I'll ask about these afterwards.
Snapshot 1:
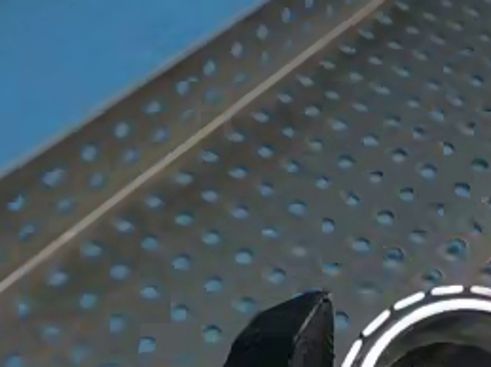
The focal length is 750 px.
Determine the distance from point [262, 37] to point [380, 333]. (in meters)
~0.25 metres.
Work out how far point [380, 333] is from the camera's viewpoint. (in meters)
~0.10 metres.
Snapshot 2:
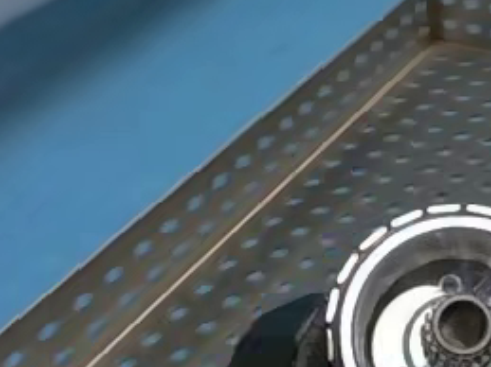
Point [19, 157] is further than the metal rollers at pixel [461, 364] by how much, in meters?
~0.36 metres.
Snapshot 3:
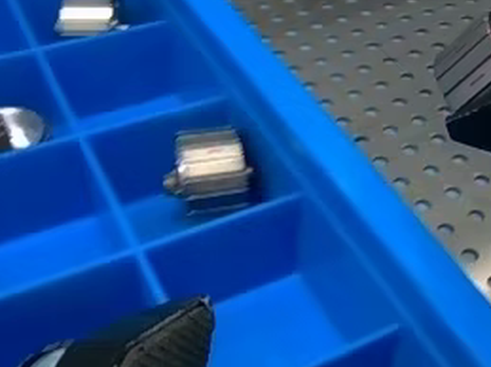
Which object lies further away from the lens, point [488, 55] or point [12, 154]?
Point [12, 154].
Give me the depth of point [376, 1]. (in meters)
~0.39 metres.
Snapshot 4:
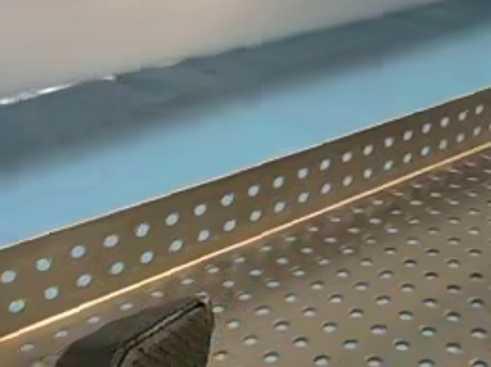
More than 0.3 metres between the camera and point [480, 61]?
Yes.
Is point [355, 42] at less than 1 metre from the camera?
Yes.
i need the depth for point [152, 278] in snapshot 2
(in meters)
~0.32 metres.
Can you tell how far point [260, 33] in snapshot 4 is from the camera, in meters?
~0.71 metres.
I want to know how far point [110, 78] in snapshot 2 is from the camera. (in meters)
~0.50 metres.
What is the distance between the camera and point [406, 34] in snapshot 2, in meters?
~0.40 metres.
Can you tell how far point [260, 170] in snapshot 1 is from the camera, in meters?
~0.29 metres.
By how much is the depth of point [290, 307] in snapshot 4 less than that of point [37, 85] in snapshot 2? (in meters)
0.20 metres.
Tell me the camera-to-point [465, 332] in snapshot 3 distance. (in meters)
~0.16 metres.
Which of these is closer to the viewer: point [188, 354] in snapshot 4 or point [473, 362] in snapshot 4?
Point [188, 354] in snapshot 4.
